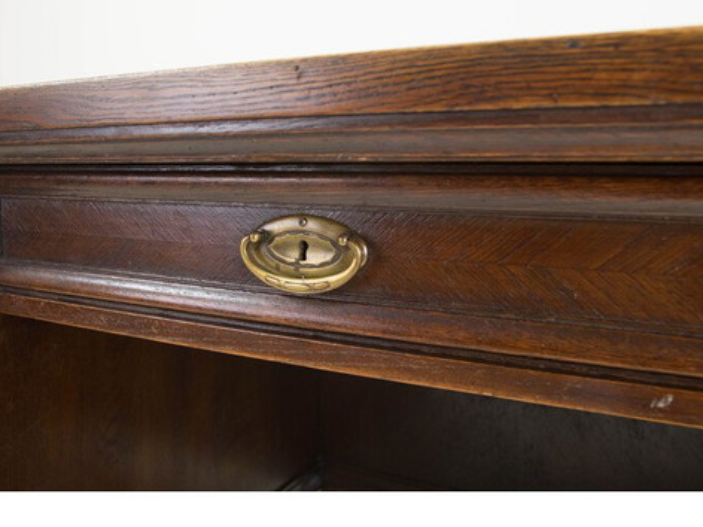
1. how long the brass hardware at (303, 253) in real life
Approximately 8 cm.
